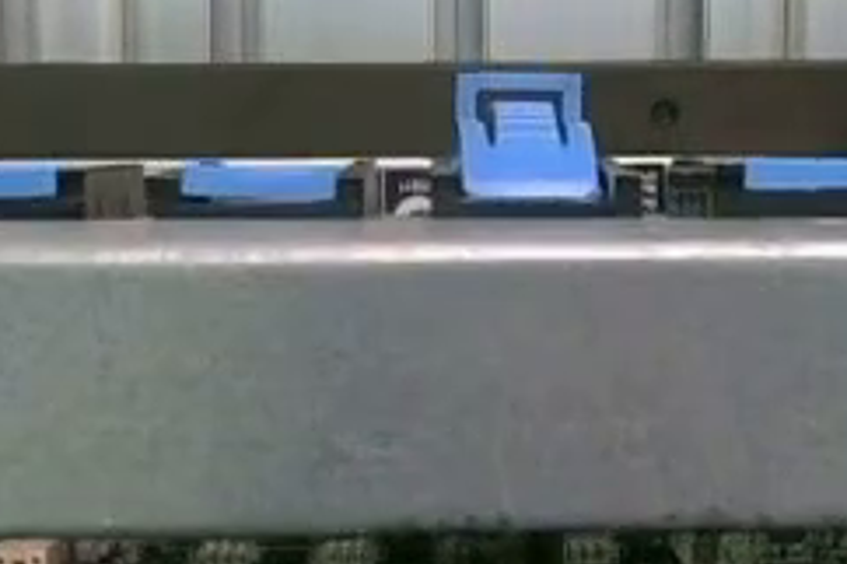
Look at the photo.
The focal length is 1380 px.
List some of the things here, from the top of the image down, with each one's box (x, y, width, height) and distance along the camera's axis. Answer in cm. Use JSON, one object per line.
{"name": "blue plastic clip", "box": [455, 74, 147, 129], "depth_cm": 11.0}
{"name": "blue plastic clip", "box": [178, 161, 168, 46], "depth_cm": 10.0}

